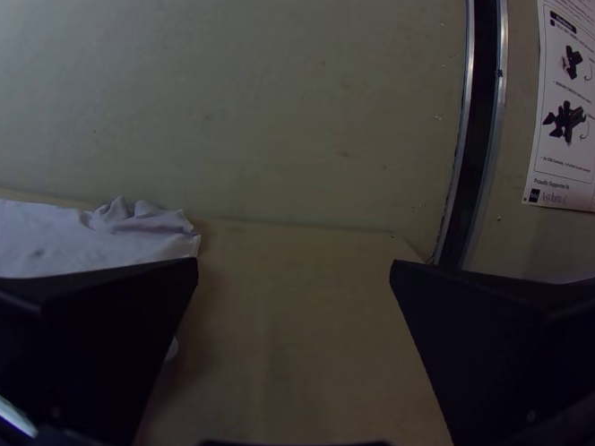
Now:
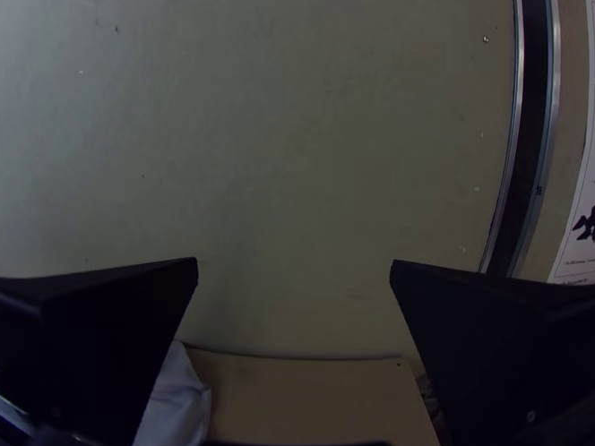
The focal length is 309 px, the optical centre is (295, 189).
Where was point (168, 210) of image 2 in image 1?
[189, 51]
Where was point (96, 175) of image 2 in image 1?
[126, 28]
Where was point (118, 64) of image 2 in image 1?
out of view
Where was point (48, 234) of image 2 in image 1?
[65, 94]
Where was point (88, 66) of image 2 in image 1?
out of view
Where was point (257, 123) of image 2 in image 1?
out of view
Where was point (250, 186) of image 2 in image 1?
[263, 28]
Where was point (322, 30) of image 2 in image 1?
out of view
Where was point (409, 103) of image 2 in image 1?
out of view
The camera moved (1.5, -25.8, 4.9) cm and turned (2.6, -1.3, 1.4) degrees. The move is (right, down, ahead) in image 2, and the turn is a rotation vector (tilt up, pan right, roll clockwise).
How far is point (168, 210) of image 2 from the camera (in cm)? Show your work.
In image 1: (189, 51)
Lens distortion: too large to triangulate
Estimated depth ≈ 46.3 cm
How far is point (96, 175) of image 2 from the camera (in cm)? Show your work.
In image 1: (126, 28)
Lens distortion: too large to triangulate
Estimated depth ≈ 44.4 cm
